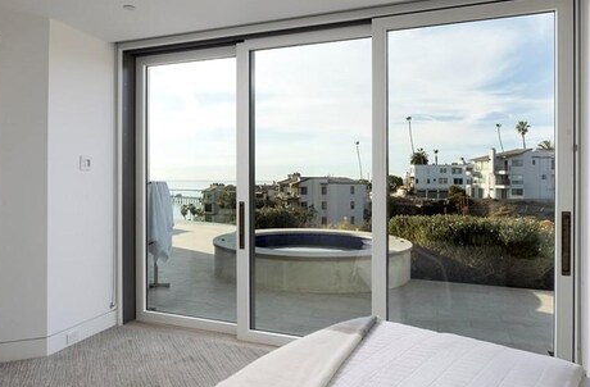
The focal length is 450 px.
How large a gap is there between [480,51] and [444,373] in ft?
7.07

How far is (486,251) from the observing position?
301cm

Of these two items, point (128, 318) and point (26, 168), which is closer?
point (26, 168)

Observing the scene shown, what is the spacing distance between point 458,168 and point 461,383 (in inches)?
70.3

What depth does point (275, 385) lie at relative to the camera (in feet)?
4.87

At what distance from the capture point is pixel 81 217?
3503mm

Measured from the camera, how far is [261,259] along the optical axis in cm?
359

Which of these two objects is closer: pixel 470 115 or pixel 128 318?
pixel 470 115

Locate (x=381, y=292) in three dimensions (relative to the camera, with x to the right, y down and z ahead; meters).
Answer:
(0.60, 0.69, 3.18)

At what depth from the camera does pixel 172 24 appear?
331 cm

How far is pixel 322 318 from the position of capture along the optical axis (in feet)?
11.3

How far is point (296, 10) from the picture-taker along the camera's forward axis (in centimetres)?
308

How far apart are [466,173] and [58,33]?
307 cm

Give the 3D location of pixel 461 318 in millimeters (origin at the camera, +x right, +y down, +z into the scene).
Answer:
(1108, 838, 3102)

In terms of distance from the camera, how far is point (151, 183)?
13.1 ft

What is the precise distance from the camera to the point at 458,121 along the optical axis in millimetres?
3016

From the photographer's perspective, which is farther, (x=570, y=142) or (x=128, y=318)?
(x=128, y=318)

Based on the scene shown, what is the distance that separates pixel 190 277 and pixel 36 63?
6.84 ft

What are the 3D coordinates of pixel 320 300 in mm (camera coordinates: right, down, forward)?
(185, 814, 3451)

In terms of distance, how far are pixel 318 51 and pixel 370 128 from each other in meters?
0.71

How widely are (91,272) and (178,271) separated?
725 mm
